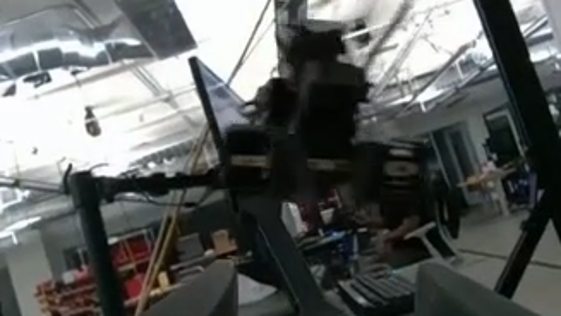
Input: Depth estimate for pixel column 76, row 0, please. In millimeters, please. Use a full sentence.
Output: The distance from the camera to pixel column 76, row 0 is 4058 mm.
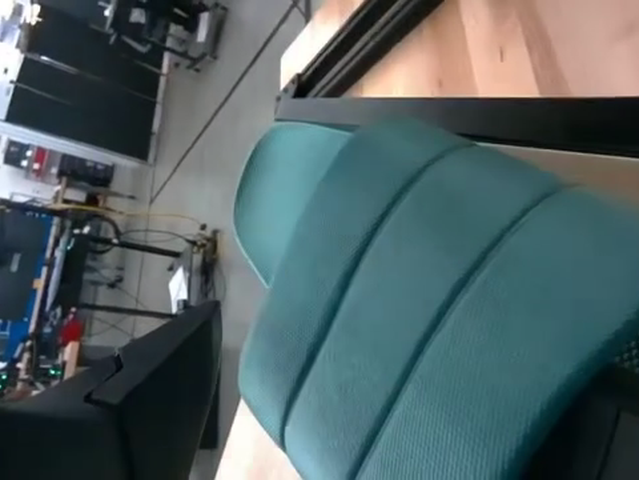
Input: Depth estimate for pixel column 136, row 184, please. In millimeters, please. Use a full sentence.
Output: The distance from the camera to pixel column 136, row 184 is 5104 mm.
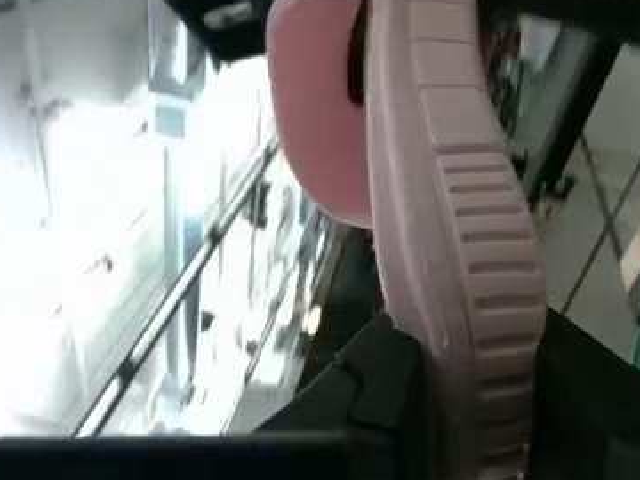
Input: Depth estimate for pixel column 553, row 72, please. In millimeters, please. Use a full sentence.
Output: The distance from the camera to pixel column 553, row 72 is 1014 mm.
